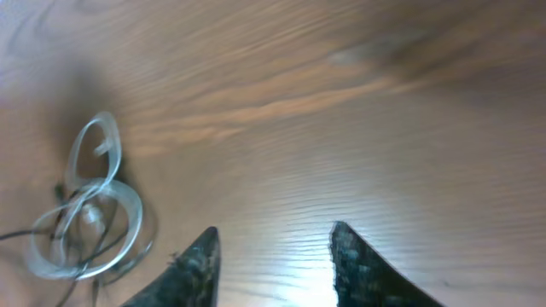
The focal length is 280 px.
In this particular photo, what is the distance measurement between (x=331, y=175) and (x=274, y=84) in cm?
10.6

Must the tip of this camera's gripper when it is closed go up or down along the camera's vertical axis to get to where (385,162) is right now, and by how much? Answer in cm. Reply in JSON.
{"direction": "up", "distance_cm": 2.6}

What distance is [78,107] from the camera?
1.339 ft

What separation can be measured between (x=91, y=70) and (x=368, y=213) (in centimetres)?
41.4

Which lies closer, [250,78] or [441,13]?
[441,13]

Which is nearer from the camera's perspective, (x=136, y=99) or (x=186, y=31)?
(x=186, y=31)

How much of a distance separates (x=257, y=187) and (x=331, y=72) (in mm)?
134

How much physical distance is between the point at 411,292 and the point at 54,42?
565 mm

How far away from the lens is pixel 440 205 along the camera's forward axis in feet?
0.722

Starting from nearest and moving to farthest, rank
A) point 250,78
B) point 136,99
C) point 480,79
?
point 480,79, point 250,78, point 136,99

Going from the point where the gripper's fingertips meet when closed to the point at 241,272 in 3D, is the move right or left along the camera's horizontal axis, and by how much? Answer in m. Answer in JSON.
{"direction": "left", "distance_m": 0.030}

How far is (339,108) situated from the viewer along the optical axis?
0.253 meters

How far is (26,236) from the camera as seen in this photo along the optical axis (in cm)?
46.6

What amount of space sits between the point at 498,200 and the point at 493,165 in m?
0.026

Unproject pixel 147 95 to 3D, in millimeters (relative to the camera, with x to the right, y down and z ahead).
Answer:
(-157, -72, 350)

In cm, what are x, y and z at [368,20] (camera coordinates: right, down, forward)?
(8.6, -11.6, 24.3)

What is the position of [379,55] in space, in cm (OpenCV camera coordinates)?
(9.4, -8.4, 23.9)

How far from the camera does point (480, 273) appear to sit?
8.23 inches

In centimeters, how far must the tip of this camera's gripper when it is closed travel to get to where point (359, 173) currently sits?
17.1

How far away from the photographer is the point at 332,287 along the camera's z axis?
255 millimetres

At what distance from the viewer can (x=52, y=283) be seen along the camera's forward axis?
0.436 meters

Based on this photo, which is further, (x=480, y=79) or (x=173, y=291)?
(x=480, y=79)

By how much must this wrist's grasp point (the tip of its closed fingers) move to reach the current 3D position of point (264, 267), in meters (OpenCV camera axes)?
(-0.006, 0.083, 0.189)

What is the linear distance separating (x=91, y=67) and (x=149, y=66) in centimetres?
11.6

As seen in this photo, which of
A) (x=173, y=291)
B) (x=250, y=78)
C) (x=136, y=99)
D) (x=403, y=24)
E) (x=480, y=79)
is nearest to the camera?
(x=173, y=291)

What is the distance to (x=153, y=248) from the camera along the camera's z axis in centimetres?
34.7

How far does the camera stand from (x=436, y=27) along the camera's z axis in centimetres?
22.1
